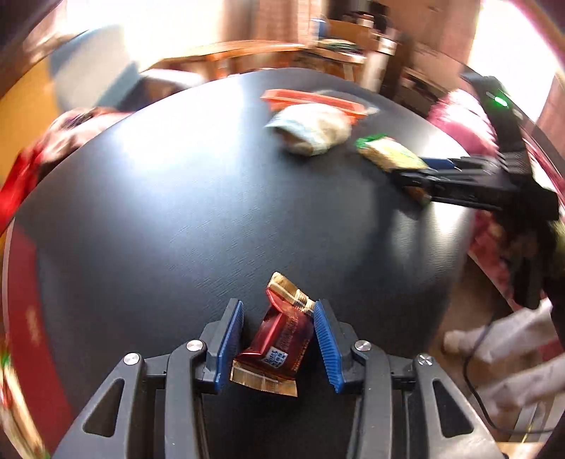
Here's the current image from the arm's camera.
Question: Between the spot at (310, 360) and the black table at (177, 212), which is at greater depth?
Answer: The black table at (177, 212) is the farther one.

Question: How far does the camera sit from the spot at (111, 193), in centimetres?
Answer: I'd say 18.5 cm.

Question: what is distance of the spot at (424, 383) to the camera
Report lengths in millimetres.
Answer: 52 mm from the camera.

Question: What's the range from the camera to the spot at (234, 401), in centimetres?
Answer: Around 10.4 cm.

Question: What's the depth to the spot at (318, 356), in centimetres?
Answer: The depth is 12.1 cm.

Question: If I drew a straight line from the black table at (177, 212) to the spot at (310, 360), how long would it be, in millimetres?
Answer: Close to 156 mm.

